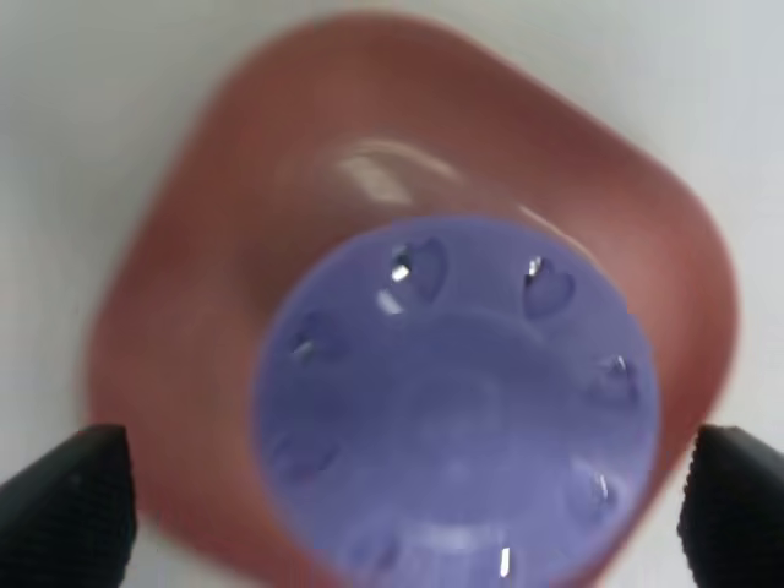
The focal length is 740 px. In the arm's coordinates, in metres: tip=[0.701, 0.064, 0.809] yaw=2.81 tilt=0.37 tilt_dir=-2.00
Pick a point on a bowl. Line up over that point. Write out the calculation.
Bowl: pixel (246, 161)
Where the gripper would land: (403, 435)
Offset right in the image ≈ -0.037 m
Offset up in the image ≈ 0.064 m
Image right, in the arm's axes = (cos(yaw), sin(yaw)) = (cos(2.81), sin(2.81)) = (-0.946, 0.326)
Image up, in the arm's axes = (-sin(yaw), cos(yaw)) = (-0.326, -0.946)
Move = offset right * image right + offset up * image up = -0.037 * (-0.946, 0.326) + 0.064 * (-0.326, -0.946) = (0.014, -0.073) m
New position = tip + move = (0.701, 0.064) + (0.014, -0.073) = (0.715, -0.009) m
Length of the move = sqrt(0.014^2 + (-0.073)^2) = 0.074 m
Already lined up (within 0.02 m)? 0.074 >= 0.02, so no
